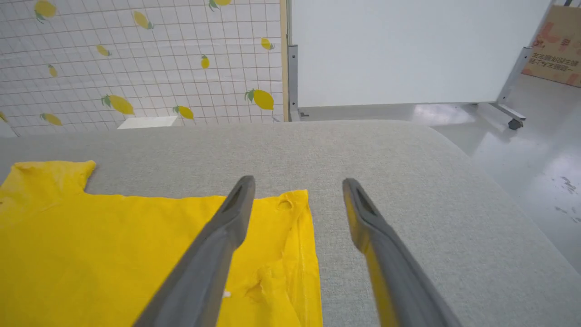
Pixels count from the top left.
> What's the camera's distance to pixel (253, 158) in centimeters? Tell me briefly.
Looks like 36.0 centimeters.
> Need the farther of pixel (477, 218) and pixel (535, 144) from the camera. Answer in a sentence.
Pixel (535, 144) is deeper.
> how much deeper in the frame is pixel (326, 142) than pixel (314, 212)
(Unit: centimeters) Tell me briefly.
Around 12.5 centimeters deeper.
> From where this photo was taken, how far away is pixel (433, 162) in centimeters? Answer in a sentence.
The depth is 36.5 centimeters.
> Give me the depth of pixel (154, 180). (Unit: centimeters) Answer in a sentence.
It's roughly 31.8 centimeters from the lens.
